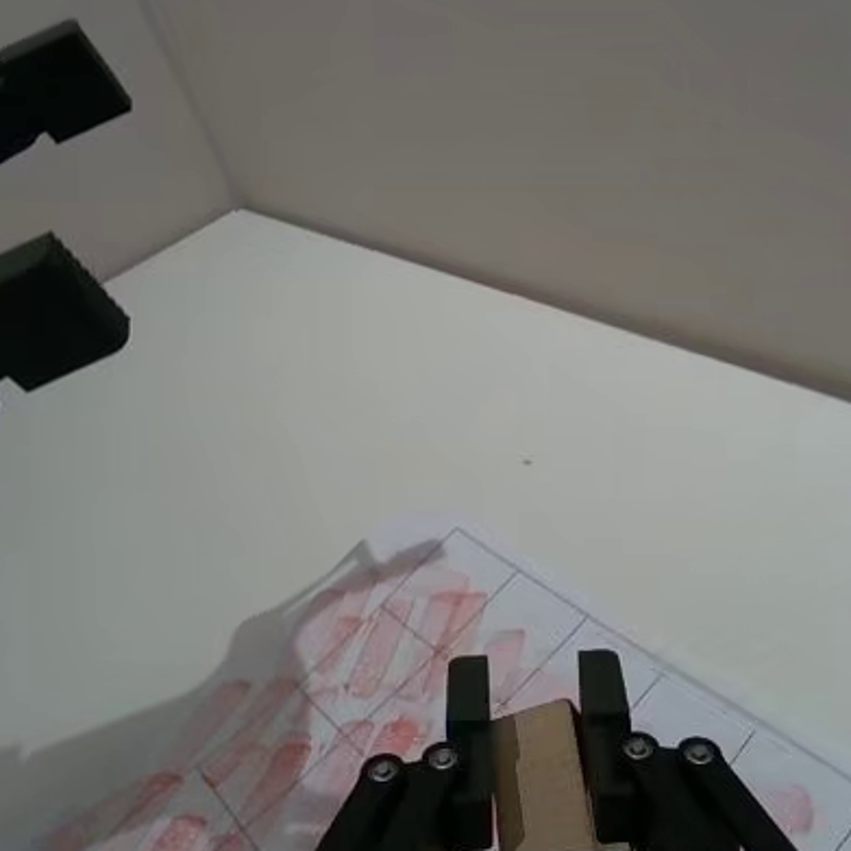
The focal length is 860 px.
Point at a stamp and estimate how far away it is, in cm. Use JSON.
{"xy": [545, 775], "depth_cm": 14.8}
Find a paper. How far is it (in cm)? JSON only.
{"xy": [403, 634], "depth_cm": 28.3}
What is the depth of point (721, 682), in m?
0.232
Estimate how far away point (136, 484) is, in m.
0.402
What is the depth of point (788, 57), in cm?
24.9
